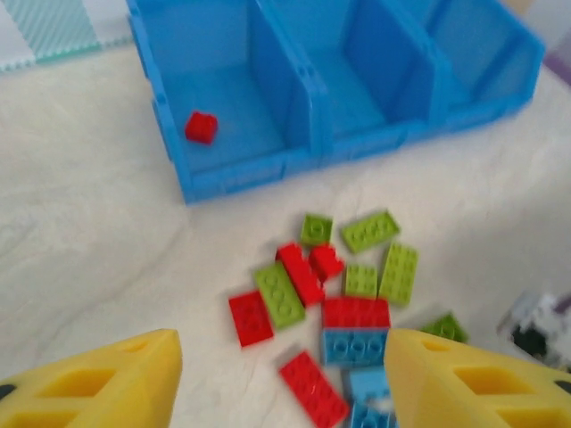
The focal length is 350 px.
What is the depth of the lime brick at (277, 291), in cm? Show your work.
Real size: about 6.2 cm
Endpoints: (266, 266), (292, 324)
Apparent size = sqrt((292 - 266)^2 + (324 - 266)^2) = 64 px
Distance from the camera = focal length * real size / apparent size = 350 * 6.2 / 64 = 33.9 cm
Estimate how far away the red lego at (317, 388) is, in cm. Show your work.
Real size: about 3.0 cm
Endpoints: (300, 402), (327, 381)
Apparent size = sqrt((327 - 300)^2 + (402 - 381)^2) = 34 px
Distance from the camera = focal length * real size / apparent size = 350 * 3.0 / 34 = 30.9 cm
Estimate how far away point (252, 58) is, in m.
0.481
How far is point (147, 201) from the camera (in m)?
0.394
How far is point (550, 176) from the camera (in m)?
0.471
